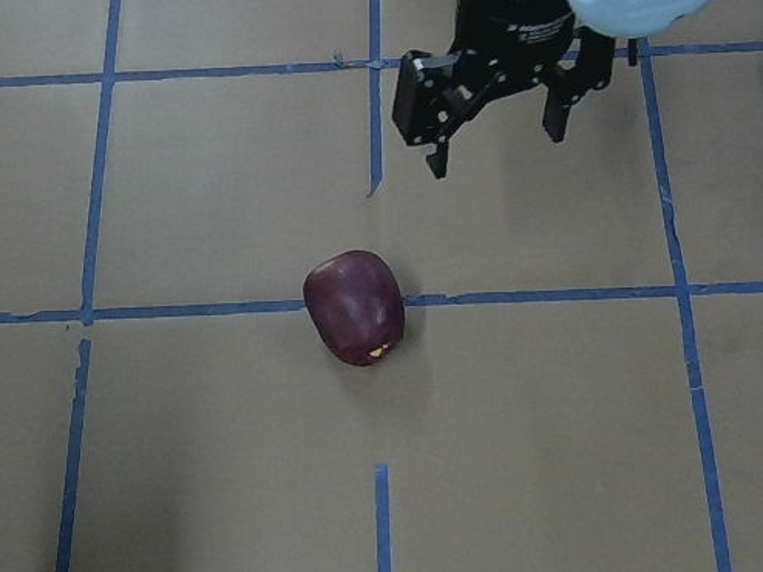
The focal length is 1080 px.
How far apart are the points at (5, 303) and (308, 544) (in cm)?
33.0
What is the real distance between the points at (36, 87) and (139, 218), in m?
0.176
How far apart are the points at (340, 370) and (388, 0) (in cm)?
37.0
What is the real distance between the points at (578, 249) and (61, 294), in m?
0.434
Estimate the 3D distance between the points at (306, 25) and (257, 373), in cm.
34.7
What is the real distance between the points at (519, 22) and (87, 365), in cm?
44.8
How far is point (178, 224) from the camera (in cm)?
92.5
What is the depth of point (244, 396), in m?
0.861
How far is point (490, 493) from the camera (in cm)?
81.1
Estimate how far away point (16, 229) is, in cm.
93.8
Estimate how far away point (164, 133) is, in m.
0.963
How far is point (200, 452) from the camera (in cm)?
83.8
